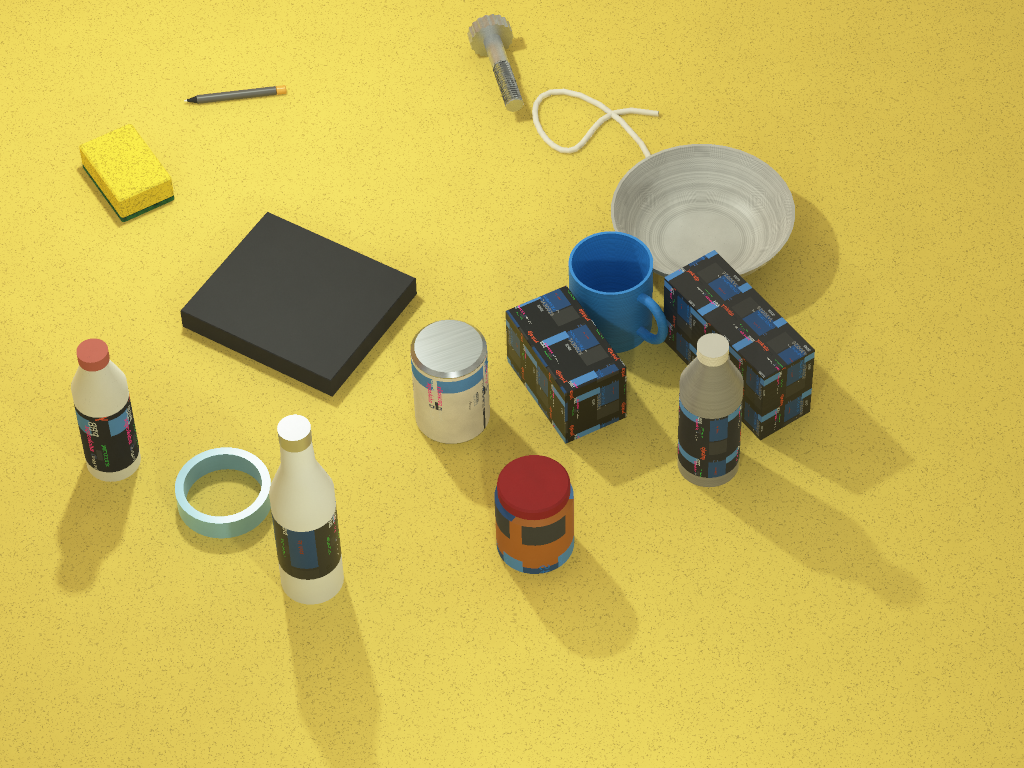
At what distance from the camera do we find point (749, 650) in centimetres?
294.2

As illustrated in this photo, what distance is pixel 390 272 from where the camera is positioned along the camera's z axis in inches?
126.57

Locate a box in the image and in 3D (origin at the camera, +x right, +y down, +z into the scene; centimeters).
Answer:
[299, 303], at (-21.5, -8.1, 319.1)

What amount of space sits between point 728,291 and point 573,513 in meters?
0.29

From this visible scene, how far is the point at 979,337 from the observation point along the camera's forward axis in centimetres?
317.7

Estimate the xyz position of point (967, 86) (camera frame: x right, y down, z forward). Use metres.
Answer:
(0.490, -0.320, 3.400)

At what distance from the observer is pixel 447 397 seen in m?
3.04

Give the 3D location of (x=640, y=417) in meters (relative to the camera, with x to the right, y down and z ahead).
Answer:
(0.127, 0.033, 3.121)

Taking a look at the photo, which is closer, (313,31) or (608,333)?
(608,333)

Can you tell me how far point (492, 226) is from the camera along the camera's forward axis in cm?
328.7

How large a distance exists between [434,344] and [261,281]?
255mm

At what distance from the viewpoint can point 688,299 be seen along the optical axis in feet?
10.13

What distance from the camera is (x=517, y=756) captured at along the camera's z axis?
9.431ft

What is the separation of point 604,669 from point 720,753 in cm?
14.0

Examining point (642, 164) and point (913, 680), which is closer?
point (913, 680)

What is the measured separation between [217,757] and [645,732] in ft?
1.28

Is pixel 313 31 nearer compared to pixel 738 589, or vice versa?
pixel 738 589

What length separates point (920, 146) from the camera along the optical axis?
3345mm
